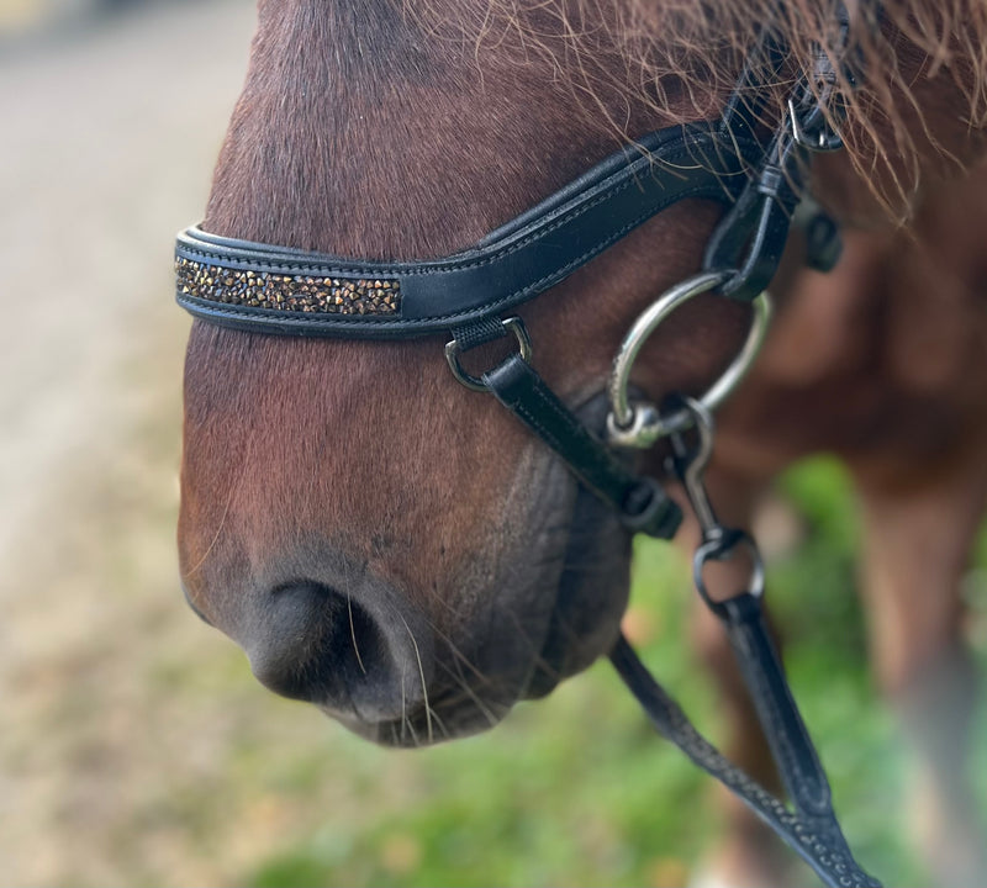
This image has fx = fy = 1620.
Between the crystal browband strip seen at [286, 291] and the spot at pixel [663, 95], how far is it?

Approximately 162 millimeters

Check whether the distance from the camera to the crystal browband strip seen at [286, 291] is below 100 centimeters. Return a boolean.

True

